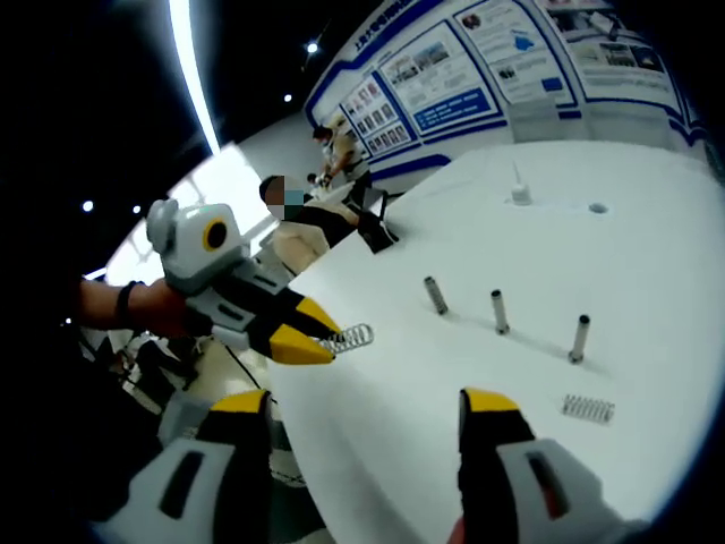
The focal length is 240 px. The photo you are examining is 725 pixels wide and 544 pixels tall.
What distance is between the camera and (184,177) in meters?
3.122

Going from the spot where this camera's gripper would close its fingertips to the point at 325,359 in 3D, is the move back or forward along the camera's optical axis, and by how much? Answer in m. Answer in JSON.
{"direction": "forward", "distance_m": 0.039}

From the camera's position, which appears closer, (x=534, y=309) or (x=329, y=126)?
(x=534, y=309)

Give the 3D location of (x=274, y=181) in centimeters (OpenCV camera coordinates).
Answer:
(-42.8, -46.2, 98.6)

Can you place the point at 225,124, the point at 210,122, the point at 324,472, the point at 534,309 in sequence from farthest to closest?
1. the point at 225,124
2. the point at 210,122
3. the point at 534,309
4. the point at 324,472

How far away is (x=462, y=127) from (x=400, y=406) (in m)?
2.569

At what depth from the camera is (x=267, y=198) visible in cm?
101.2

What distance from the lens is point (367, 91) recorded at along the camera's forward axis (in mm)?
2385

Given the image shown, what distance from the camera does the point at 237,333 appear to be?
15.4cm

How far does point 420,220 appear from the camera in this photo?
584mm

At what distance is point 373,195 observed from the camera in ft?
1.930

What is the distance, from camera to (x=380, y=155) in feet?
10.720

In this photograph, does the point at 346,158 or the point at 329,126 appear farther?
the point at 329,126

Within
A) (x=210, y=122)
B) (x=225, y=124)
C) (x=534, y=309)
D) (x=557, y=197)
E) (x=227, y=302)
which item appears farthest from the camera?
(x=225, y=124)

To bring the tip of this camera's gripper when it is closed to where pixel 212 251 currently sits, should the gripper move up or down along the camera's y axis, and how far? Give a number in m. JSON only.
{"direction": "up", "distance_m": 0.086}

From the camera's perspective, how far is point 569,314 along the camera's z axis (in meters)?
0.188

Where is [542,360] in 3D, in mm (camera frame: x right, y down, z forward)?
(171, 78, 176)

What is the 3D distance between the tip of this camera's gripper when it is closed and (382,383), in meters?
0.154

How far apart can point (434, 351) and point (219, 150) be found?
4.497 meters

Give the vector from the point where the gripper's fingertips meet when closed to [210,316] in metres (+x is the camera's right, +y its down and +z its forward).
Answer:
(-0.124, -0.034, 0.028)

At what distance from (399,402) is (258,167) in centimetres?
468.1

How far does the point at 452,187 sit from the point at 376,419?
2.210 ft

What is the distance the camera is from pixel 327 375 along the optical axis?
0.321 m

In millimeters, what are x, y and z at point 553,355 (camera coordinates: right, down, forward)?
(183, 73, 171)

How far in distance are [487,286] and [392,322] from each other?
0.147 meters

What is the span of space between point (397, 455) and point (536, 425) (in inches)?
5.18
